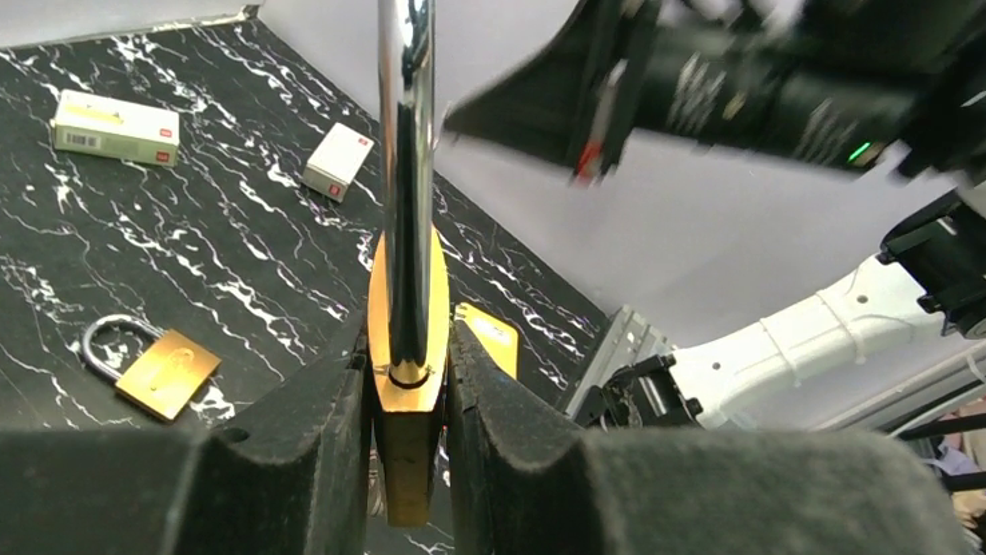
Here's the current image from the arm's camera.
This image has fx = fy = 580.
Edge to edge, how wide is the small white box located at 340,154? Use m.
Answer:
0.06 meters
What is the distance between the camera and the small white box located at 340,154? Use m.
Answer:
0.71 meters
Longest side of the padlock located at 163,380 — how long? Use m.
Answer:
0.10 meters
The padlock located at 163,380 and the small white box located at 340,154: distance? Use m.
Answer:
0.36 meters
